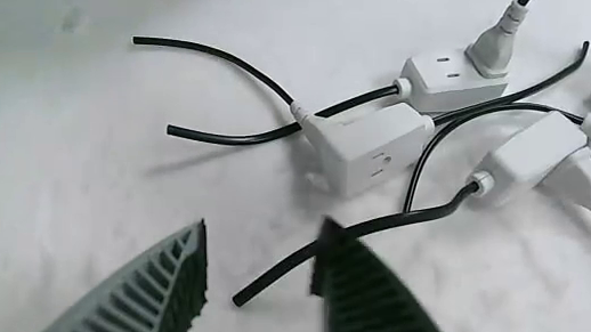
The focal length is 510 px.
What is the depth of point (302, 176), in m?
0.261
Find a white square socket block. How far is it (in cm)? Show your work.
Position in the image: (445, 81)
Edges: (451, 51), (457, 108)
Size in the image = √((457 − 451)² + (108 − 51)²) = 57 px
True size ≈ 3.0 cm
Depth = focal length × true size / size in the image = 510 × 3.0 / 57 = 26.8 cm
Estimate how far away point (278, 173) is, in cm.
26.3
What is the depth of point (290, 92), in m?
0.299
